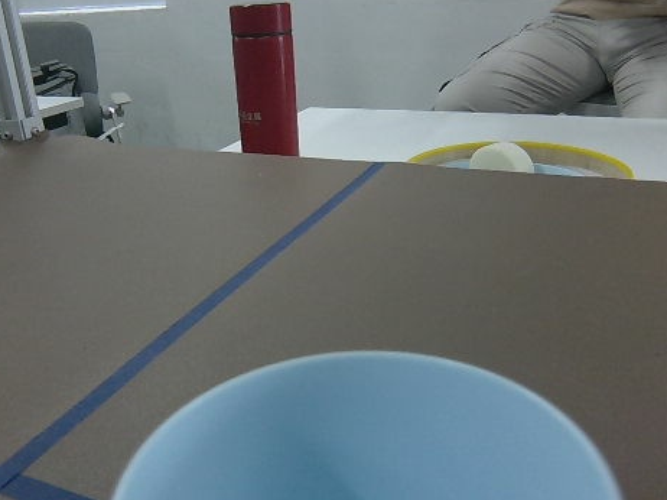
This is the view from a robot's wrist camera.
- Is it the point at (107, 464) or the point at (602, 94) that's farther from the camera? Tell me briefly.
- The more distant is the point at (602, 94).
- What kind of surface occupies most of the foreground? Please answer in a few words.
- A brown surface with blue lines
- Depth of the point near (625, 2) from the viewer? In centimetres, please. Tell me briefly.
- That's 134.9 centimeters.
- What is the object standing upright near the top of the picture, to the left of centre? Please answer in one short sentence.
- It is a red cylindrical bottle.
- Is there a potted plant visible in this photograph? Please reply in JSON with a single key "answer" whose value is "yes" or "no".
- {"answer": "no"}
